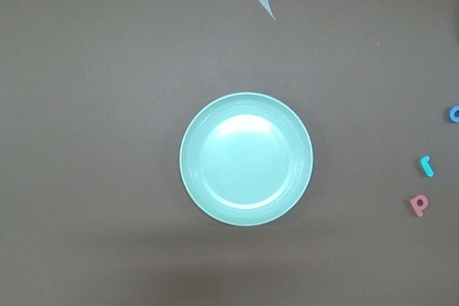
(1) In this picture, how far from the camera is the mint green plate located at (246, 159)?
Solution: About 56.0 centimetres.
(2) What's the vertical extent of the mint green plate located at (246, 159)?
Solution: I'd say 2.0 centimetres.
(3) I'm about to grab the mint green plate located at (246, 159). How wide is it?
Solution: That'd be about 19.8 centimetres.
